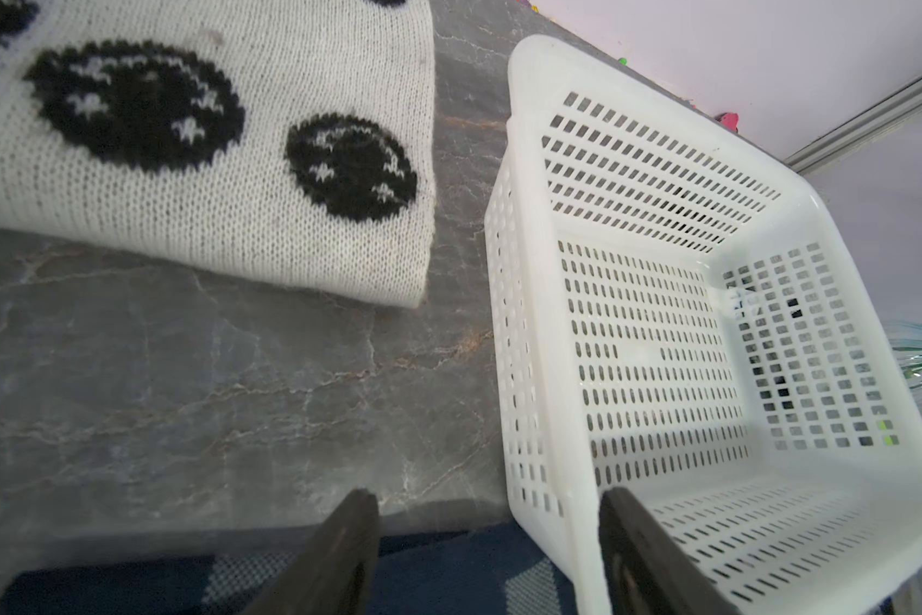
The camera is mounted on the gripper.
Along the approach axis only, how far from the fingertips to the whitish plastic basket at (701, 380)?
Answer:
roughly 18.8 centimeters
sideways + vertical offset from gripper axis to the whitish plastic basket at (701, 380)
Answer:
right by 19.0 centimeters, down by 11.2 centimeters
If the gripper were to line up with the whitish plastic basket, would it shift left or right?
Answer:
right
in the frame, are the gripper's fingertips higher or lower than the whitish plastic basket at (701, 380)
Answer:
lower
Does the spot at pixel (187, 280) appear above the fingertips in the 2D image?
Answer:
yes
